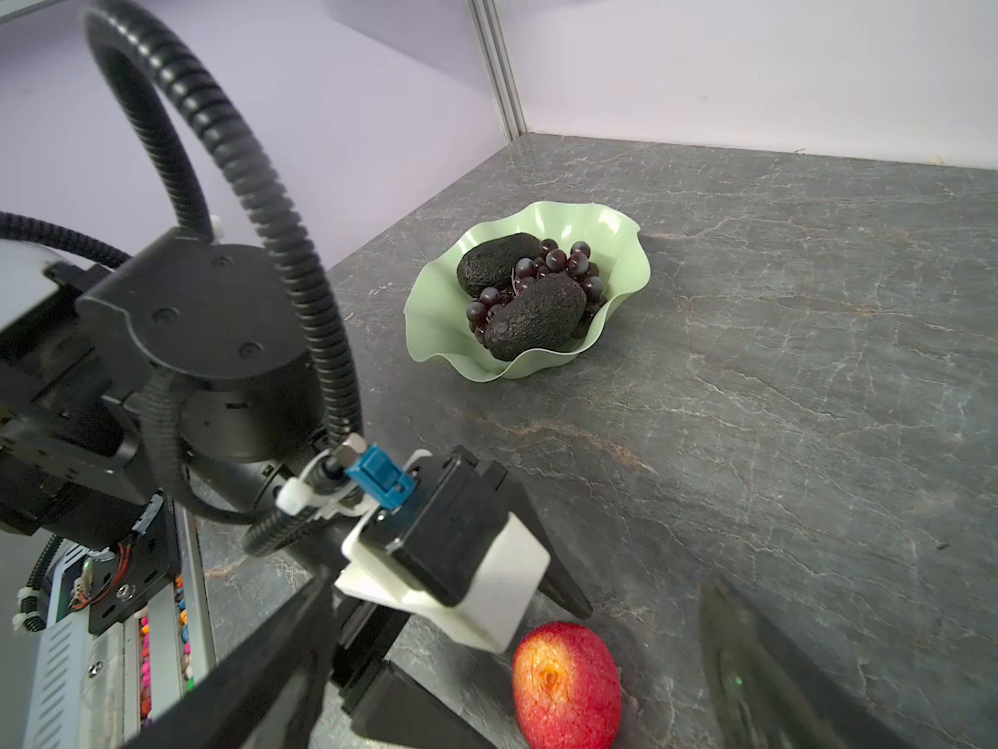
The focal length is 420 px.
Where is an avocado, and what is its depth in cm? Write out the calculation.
Pixel: (535, 321)
Endpoints: (495, 356), (581, 287)
Size in pixels = √((581 - 495)² + (356 - 287)²) = 110 px
Physical size ≈ 8.4 cm
Depth = focal length · physical size / size in pixels = 420 · 8.4 / 110 = 32.1 cm
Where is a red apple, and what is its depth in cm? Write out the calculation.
Pixel: (564, 666)
Endpoints: (513, 687), (619, 684)
Size in pixels = √((619 - 513)² + (687 - 684)²) = 106 px
Physical size ≈ 4.9 cm
Depth = focal length · physical size / size in pixels = 420 · 4.9 / 106 = 19.4 cm
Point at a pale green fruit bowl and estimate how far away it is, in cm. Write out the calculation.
Pixel: (440, 336)
Endpoints: (406, 338), (642, 247)
Size in pixels = √((642 - 406)² + (338 - 247)²) = 253 px
Physical size ≈ 21.5 cm
Depth = focal length · physical size / size in pixels = 420 · 21.5 / 253 = 35.7 cm
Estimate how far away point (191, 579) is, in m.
0.35
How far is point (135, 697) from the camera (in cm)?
29.8
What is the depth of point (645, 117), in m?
0.63
